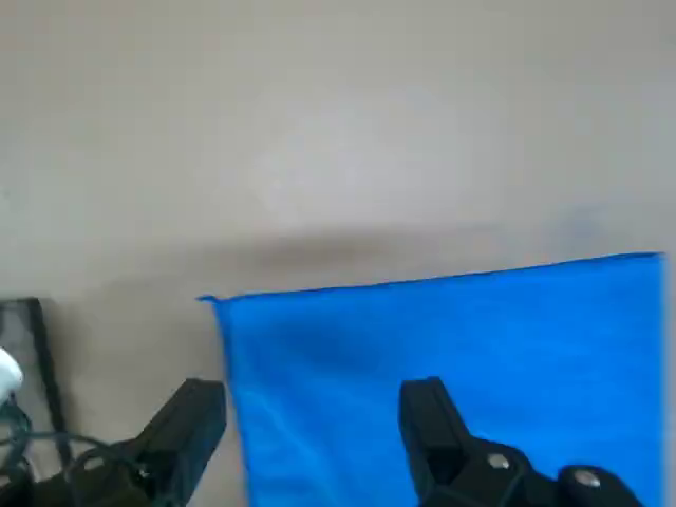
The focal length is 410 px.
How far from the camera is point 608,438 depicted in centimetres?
35.6

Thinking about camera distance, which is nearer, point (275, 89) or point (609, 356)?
point (275, 89)

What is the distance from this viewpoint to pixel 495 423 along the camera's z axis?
0.352 m

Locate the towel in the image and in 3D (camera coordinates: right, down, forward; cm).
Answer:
(454, 350), at (9.6, 7.8, 34.4)

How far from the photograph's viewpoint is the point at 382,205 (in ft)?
1.092

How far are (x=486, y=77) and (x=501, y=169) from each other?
73 mm

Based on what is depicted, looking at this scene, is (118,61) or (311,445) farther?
(311,445)

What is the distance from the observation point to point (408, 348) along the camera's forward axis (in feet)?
1.126

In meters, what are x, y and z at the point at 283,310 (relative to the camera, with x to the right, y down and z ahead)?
(-0.048, 0.043, 0.339)

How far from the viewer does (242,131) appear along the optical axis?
0.322 meters

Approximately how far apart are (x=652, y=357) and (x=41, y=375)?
514 mm

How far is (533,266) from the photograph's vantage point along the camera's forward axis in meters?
0.342

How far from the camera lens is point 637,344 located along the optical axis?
0.346 meters

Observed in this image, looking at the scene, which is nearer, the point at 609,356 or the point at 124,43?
the point at 124,43

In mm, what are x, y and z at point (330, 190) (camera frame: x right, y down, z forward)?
(-9, -54, 330)

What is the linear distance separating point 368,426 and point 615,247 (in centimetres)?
25.9

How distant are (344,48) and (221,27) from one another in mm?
96

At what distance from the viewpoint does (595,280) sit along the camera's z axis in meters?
0.339
